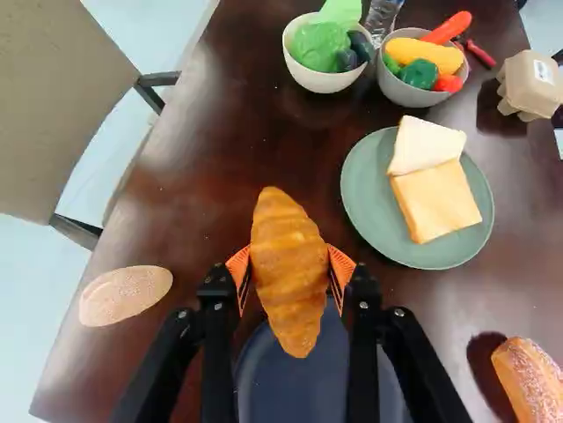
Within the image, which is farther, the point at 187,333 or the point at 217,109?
the point at 217,109

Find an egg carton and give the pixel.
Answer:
(531, 84)

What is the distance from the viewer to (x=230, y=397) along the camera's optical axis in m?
0.083

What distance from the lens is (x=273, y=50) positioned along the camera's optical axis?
456mm

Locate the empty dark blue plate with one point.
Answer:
(308, 382)

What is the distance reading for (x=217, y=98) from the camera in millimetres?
413

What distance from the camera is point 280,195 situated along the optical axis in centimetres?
19.0

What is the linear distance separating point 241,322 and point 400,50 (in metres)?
0.529

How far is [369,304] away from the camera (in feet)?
0.404

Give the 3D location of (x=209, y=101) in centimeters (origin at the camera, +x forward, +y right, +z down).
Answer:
(41.0, -15.6, -23.1)

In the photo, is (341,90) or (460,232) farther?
(341,90)

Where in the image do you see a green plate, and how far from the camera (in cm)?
(366, 189), 35.9 cm

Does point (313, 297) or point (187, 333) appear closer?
point (187, 333)

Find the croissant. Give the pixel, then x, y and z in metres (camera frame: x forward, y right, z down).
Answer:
(288, 282), at (0.155, -0.001, 0.046)

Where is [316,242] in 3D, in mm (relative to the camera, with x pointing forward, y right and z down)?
(165, 21, 18)

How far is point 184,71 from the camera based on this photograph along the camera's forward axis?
430mm

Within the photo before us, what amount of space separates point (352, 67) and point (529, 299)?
0.473 m

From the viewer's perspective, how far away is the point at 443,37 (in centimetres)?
38.0

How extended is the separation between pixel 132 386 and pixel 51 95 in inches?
24.84

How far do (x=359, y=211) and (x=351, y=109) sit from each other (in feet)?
0.716

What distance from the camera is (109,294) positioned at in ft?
0.816
